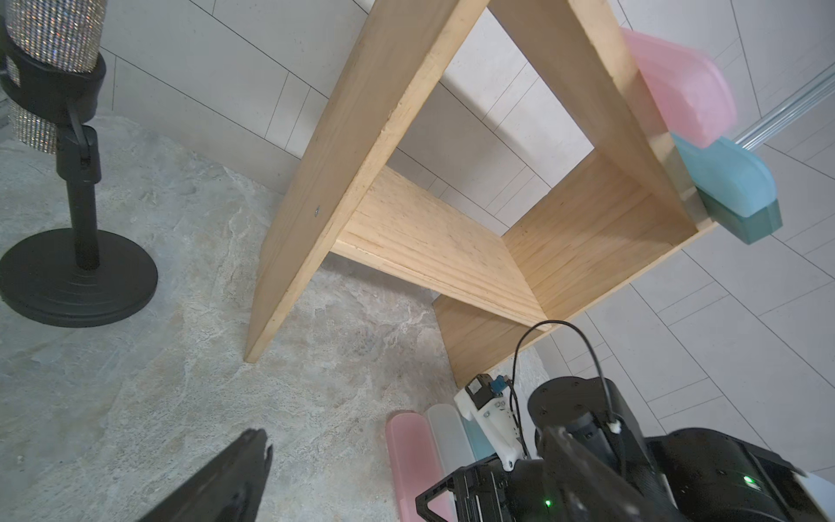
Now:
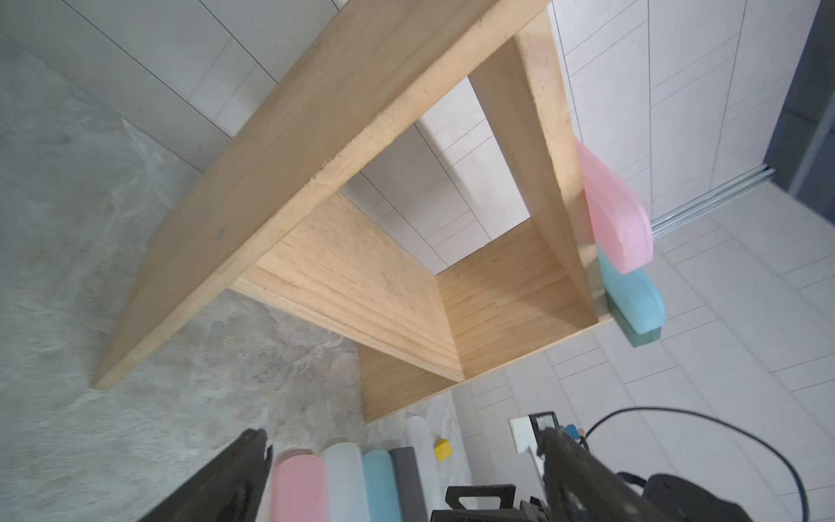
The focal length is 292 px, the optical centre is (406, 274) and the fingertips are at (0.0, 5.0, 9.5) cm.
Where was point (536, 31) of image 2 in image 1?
out of view
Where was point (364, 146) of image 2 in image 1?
[419, 87]
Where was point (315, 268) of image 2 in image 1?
[391, 232]
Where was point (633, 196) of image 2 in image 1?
[698, 55]
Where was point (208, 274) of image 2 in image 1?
[315, 240]
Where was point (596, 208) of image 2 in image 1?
[657, 83]
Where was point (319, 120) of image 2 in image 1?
[377, 91]
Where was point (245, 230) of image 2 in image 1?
[335, 198]
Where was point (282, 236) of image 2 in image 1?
[365, 190]
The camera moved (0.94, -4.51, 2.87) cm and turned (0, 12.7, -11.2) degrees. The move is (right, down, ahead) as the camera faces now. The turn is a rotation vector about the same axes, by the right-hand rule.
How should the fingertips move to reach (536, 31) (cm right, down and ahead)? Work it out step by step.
Match in image 1: out of view, so can't triangulate
Depth by eye ≈ 12.8 cm
Right of the camera ≈ 5.7 cm
Down from the camera ≈ -9.9 cm
Offset = (right, down, depth) − fingertips = (5.7, -9.9, 12.8) − (0.0, 5.0, 9.5) = (5.7, -14.9, 3.3) cm
Between the fingers? no
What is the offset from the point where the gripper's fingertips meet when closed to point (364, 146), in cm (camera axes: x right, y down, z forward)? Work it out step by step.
Match in image 1: (419, 87)
Lens distortion: small, but non-square pixels can throw off triangulation
Depth by eye ≈ 14.5 cm
Right of the camera ≈ -2.1 cm
Down from the camera ≈ -5.9 cm
Offset = (right, down, depth) − fingertips = (-2.1, -5.9, 14.5) − (0.0, 5.0, 9.5) = (-2.1, -10.9, 5.0) cm
Between the fingers? no
